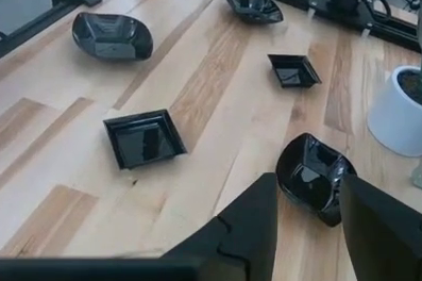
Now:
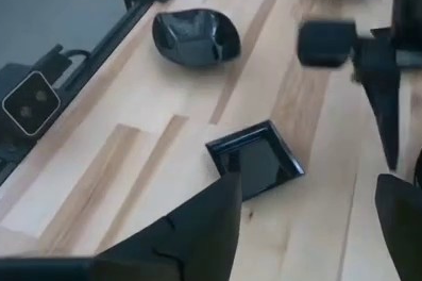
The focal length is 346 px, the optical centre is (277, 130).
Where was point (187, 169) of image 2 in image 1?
[83, 140]
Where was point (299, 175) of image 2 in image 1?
[183, 154]
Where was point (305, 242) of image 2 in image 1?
[179, 206]
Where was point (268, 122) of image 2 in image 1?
[164, 112]
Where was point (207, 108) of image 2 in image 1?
[113, 95]
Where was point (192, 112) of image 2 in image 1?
[98, 97]
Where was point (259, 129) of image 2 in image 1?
[156, 116]
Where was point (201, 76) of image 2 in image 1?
[113, 69]
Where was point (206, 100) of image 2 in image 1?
[113, 89]
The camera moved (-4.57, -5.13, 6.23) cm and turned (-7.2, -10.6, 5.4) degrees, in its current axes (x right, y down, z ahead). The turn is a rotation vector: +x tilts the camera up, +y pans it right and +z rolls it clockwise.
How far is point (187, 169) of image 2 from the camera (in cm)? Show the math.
Same point in image 1: (83, 140)
Lens distortion: small
Without the rotation = (83, 140) rotated by (7.2, 10.6, -5.4) degrees = (159, 111)
Disparity in y = 111 - 169 = -58 px
Pixels from centre = 111 - 130 = -19 px
Depth = (focal length × move down - pixels from centre × move ahead) / disparity = (346 × (-5.13) - (-19) × 6.23) / (-58) = (-1774.98 - (-118.37)) / (-58) = -1656.61 / (-58) = 28.6 cm
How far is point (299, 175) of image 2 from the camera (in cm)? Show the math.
Same point in image 1: (183, 154)
Lens distortion: small
Without the rotation = (183, 154) rotated by (7.2, 10.6, -5.4) degrees = (250, 116)
Disparity in y = 116 - 175 = -59 px
Pixels from centre = 116 - 130 = -14 px
Depth = (focal length × move down - pixels from centre × move ahead) / disparity = (346 × (-5.13) - (-14) × 6.23) / (-59) = (-1774.98 - (-87.22)) / (-59) = -1687.76 / (-59) = 28.6 cm
